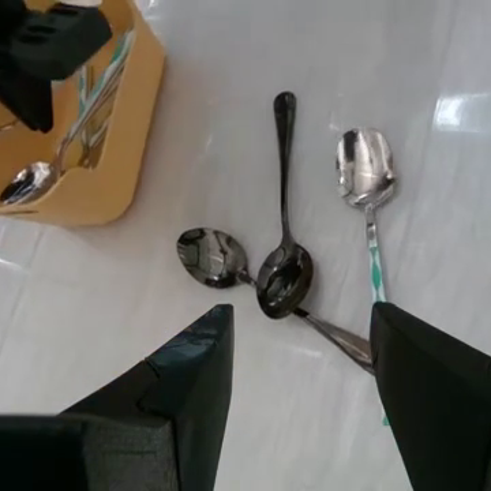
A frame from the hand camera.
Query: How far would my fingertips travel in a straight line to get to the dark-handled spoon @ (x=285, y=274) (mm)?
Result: Estimated at 171mm.
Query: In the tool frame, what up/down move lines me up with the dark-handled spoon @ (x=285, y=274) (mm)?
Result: You'd move 55mm down.
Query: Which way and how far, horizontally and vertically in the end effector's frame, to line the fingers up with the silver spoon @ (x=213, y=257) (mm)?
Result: It's 40mm to the left and 55mm down.
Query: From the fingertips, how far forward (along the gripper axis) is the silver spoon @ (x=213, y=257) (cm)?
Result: 19.1cm forward.
